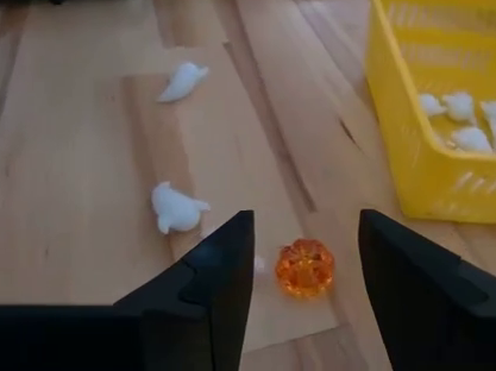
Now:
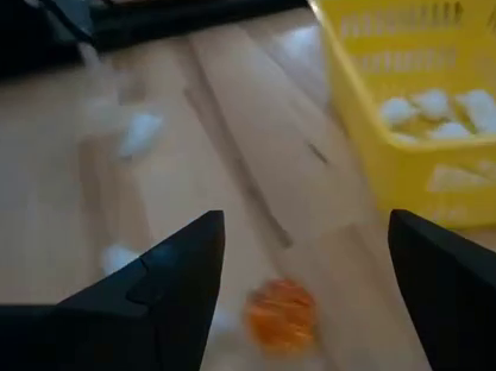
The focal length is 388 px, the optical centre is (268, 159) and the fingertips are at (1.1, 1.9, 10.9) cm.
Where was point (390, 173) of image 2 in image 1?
[423, 169]
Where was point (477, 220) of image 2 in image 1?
[479, 219]
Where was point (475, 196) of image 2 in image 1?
[484, 201]
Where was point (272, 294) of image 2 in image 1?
[299, 251]
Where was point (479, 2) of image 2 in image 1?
out of view
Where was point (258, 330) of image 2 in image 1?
[285, 281]
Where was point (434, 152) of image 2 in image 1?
[466, 161]
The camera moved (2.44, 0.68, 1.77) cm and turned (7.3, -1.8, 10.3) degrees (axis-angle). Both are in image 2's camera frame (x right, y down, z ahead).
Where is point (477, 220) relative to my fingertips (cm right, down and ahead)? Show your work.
Same point in image 1: (479, 219)
Lens distortion: small
Without the rotation = (479, 219) rotated by (-7.3, 1.8, -10.3) degrees = (512, 230)
Disparity in x = 512 - 477 = 35 px
Pixels from centre = 512 - 268 = 244 px
Depth = (focal length * move right - pixels from centre * move ahead) / disparity = (388 * 2.44 - 244 * 1.77) / 35 = (946.72 - 431.88) / 35 = 514.84 / 35 = 14.7 cm
Right of the camera = (x - centre x) * depth / focal length = (477 - 268) * 14.7 / 388 = 7.9 cm
Down from the camera = (y - centre y) * depth / focal length = (220 - 159) * 14.7 / 388 = 2.3 cm
From the fingertips = (right, down, depth) - fingertips = (7.9, 2.3, 14.7) - (1.1, 1.9, 10.9) = (6.8, 0.4, 3.8) cm
Between the fingers? no
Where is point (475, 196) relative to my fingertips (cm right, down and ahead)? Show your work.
Same point in image 1: (484, 201)
Lens distortion: small
Without the rotation = (484, 201) rotated by (-7.3, 1.8, -10.3) degrees = (513, 211)
Disparity in x = 513 - 475 = 38 px
Pixels from centre = 513 - 268 = 245 px
Depth = (focal length * move right - pixels from centre * move ahead) / disparity = (388 * 2.44 - 245 * 1.77) / 38 = (946.72 - 433.65) / 38 = 513.07 / 38 = 13.5 cm
Right of the camera = (x - centre x) * depth / focal length = (475 - 268) * 13.5 / 388 = 7.2 cm
Down from the camera = (y - centre y) * depth / focal length = (196 - 159) * 13.5 / 388 = 1.3 cm
From the fingertips = (right, down, depth) - fingertips = (7.2, 1.3, 13.5) - (1.1, 1.9, 10.9) = (6.1, -0.6, 2.6) cm
Between the fingers? no
